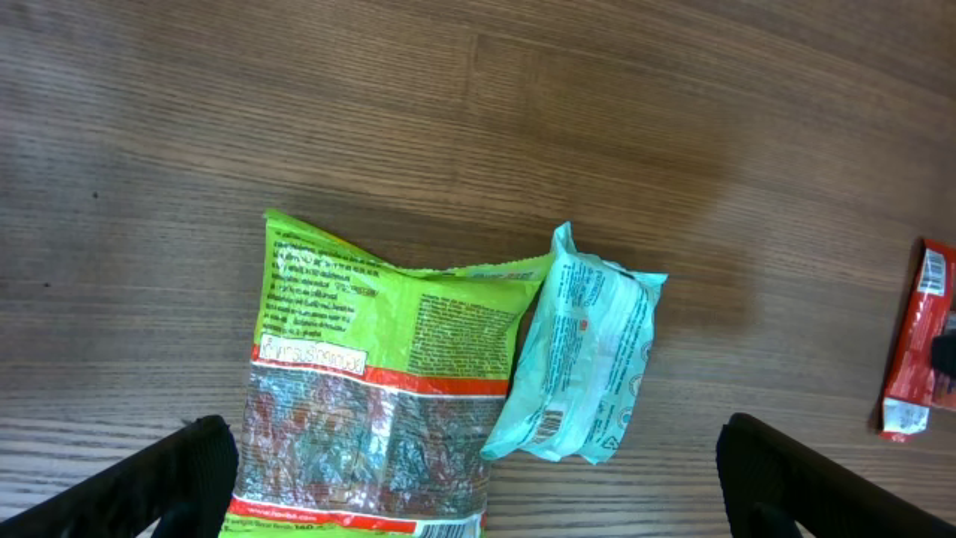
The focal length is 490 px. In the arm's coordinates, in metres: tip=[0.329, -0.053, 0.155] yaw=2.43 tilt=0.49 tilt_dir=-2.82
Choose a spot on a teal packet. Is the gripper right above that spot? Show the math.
Teal packet: pixel (569, 405)
Going straight down, the gripper lands at: (399, 330)
Gap right in the image ≈ 0.086 m
Gap up in the image ≈ -0.040 m
Image right, in the arm's axes = (cos(yaw), sin(yaw)) = (cos(2.43), sin(2.43)) = (-0.757, 0.653)
Image up, in the arm's axes = (-sin(yaw), cos(yaw)) = (-0.653, -0.757)
Move = gap right × image right + gap up × image up = 0.086 × (-0.757, 0.653) + (-0.040) × (-0.653, -0.757) = (-0.039, 0.086) m
Target = tip + move = (0.329, -0.053) + (-0.039, 0.086) = (0.290, 0.033) m
Length of the move = √((-0.039)² + 0.086²) = 0.094 m
Lined up (within 0.02 m)? 0.094 ≥ 0.02, so no
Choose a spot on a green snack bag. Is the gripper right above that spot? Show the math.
Green snack bag: pixel (383, 342)
Going straight down, the gripper lands at: (399, 330)
Gap right in the image ≈ -0.007 m
Gap up in the image ≈ -0.005 m
Image right, in the arm's axes = (cos(yaw), sin(yaw)) = (cos(2.43), sin(2.43)) = (-0.757, 0.653)
Image up, in the arm's axes = (-sin(yaw), cos(yaw)) = (-0.653, -0.757)
Move = gap right × image right + gap up × image up = -0.007 × (-0.757, 0.653) + (-0.005) × (-0.653, -0.757) = (0.009, -0.001) m
Target = tip + move = (0.329, -0.053) + (0.009, -0.001) = (0.338, -0.054) m
Length of the move = √(0.009² + (-0.001)²) = 0.009 m
Lined up (within 0.02 m)? 0.009 < 0.02, so yes
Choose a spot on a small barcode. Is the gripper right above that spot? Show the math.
Small barcode: pixel (931, 286)
Going straight down, the gripper lands at: (399, 330)
Gap right in the image ≈ 0.401 m
Gap up in the image ≈ 0.016 m
Image right, in the arm's axes = (cos(yaw), sin(yaw)) = (cos(2.43), sin(2.43)) = (-0.757, 0.653)
Image up, in the arm's axes = (-sin(yaw), cos(yaw)) = (-0.653, -0.757)
Move = gap right × image right + gap up × image up = 0.401 × (-0.757, 0.653) + 0.016 × (-0.653, -0.757) = (-0.314, 0.250) m
Target = tip + move = (0.329, -0.053) + (-0.314, 0.250) = (0.015, 0.197) m
Length of the move = √((-0.314)² + 0.250²) = 0.401 m
Lined up (within 0.02 m)? 0.401 ≥ 0.02, so no
